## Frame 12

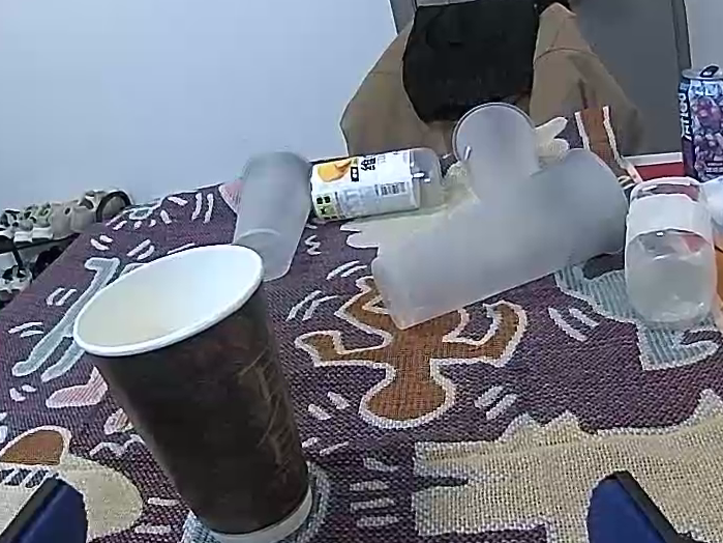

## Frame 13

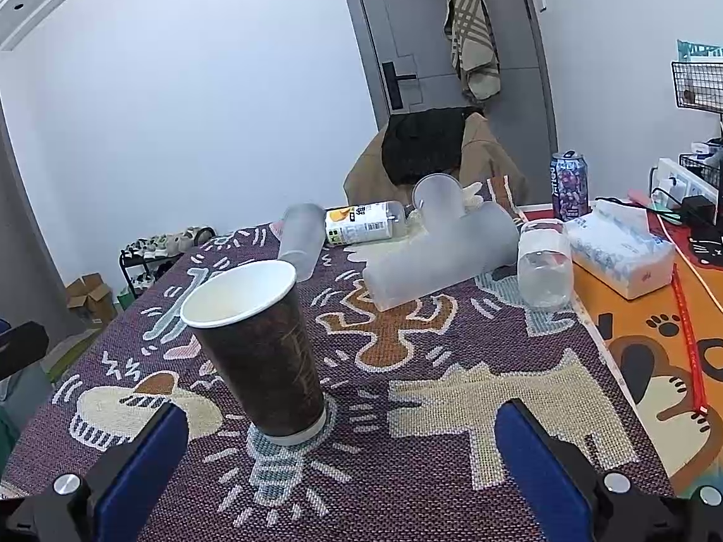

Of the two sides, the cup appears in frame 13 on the left.
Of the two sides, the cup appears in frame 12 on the left.
